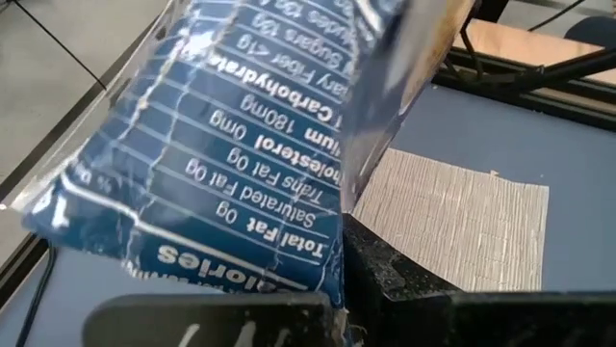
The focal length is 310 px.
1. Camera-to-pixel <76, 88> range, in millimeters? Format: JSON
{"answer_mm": 1601}
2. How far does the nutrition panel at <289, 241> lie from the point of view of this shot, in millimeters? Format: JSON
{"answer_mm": 69}
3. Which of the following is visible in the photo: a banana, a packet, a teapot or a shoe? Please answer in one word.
Packet
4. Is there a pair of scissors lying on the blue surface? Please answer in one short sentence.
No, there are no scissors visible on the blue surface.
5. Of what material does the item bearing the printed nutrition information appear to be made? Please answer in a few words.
Thin, flexible plastic film
